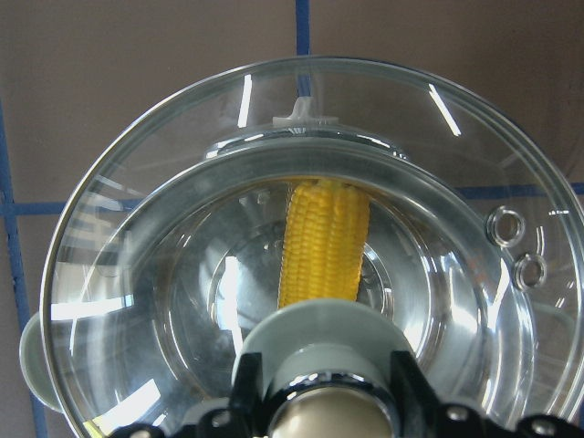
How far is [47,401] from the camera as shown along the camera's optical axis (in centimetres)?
23.0

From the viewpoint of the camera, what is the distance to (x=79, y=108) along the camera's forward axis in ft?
1.045

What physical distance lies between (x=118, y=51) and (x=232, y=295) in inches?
7.80

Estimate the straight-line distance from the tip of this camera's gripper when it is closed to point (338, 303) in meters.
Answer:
0.027

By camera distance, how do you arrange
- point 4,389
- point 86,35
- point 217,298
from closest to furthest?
point 217,298 → point 86,35 → point 4,389

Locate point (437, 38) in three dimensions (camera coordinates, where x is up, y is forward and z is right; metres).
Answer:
(0.131, 0.311, 0.103)

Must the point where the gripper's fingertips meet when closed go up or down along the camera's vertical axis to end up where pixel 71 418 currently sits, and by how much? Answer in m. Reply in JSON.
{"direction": "down", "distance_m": 0.031}

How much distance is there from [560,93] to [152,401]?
349 mm

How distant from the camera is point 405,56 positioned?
12.31 inches

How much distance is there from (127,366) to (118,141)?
4.54 inches

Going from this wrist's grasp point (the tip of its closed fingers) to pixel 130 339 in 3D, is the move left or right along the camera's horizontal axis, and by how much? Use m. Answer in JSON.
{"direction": "left", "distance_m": 0.097}

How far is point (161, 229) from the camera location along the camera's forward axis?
0.695 ft

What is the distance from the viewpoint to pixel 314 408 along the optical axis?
0.418 feet

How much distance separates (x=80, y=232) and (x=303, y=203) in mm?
113

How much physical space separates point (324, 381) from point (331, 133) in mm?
119

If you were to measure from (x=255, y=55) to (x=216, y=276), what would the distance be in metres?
0.164

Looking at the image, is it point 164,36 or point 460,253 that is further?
point 164,36

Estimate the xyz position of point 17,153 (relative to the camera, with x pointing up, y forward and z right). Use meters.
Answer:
(0.048, 0.324, -0.216)

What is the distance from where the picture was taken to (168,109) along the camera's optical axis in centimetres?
18.7

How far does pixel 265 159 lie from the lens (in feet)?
0.700

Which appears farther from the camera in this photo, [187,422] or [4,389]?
[4,389]

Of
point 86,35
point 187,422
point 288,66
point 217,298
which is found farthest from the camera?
point 86,35

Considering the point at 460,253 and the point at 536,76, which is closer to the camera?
the point at 460,253

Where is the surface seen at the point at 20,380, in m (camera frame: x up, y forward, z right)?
(-0.142, 0.360, -0.238)

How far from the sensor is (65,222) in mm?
177

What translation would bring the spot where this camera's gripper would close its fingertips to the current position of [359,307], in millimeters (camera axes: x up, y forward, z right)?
(25, 1, 13)

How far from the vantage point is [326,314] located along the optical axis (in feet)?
0.518
